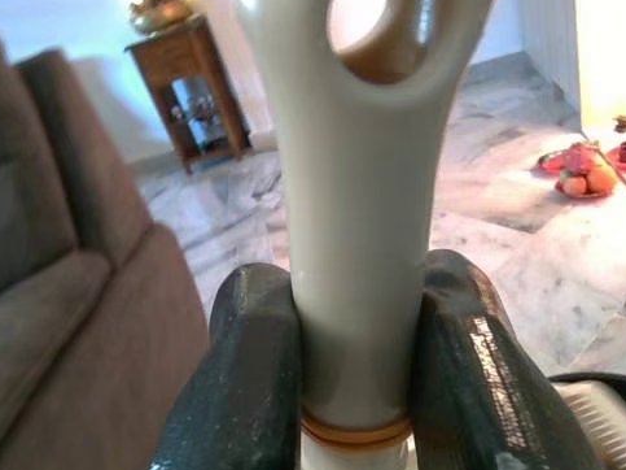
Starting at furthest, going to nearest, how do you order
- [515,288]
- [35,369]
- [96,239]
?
[515,288]
[96,239]
[35,369]

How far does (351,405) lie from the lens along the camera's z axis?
0.09 m

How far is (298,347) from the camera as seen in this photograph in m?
0.08

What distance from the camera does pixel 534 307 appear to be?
122.5cm

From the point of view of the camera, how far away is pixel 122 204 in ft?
3.32

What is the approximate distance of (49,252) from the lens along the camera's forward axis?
34.58 inches

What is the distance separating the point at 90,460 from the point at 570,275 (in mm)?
1108

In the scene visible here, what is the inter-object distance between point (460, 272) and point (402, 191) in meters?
0.03

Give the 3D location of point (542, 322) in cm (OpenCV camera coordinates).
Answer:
(51.6, 19.7, 117.8)

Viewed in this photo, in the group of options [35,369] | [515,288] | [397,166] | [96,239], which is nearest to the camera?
[397,166]

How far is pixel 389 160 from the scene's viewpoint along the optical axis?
0.211 ft

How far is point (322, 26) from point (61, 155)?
980 mm

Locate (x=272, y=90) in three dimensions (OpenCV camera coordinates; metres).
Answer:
(-0.005, -0.018, 0.065)

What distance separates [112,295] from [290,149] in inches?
36.10

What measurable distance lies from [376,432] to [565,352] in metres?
1.14

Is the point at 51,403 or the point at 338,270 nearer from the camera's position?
the point at 338,270

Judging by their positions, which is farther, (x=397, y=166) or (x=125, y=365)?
(x=125, y=365)

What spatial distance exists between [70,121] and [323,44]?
1000 millimetres

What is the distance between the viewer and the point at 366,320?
0.252ft

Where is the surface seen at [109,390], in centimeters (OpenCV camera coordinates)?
(-33.0, 25.2, 84.9)

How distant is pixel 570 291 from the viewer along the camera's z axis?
1232 millimetres

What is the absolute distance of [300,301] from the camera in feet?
0.27
